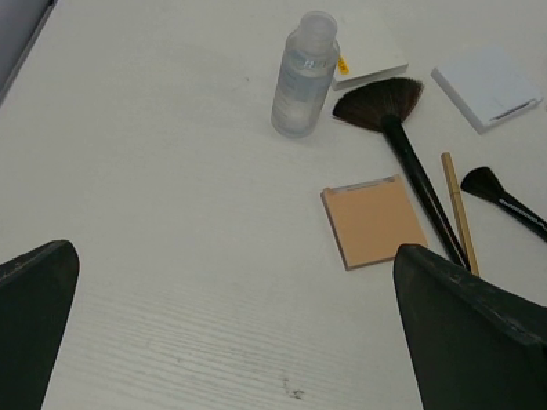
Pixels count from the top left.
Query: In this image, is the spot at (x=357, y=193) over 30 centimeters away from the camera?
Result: Yes
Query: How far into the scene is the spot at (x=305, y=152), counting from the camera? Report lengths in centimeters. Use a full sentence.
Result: The spot at (x=305, y=152) appears at a camera distance of 45.4 centimeters.
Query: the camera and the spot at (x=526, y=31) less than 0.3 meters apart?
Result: No
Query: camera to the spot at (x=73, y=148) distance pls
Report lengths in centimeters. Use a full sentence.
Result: From the viewpoint of this photo, the spot at (x=73, y=148) is 43.1 centimeters away.
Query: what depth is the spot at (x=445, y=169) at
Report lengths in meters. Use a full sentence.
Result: The spot at (x=445, y=169) sits 0.460 meters from the camera.
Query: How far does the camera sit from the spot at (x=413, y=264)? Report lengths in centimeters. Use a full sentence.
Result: The spot at (x=413, y=264) is at a depth of 13.6 centimeters.
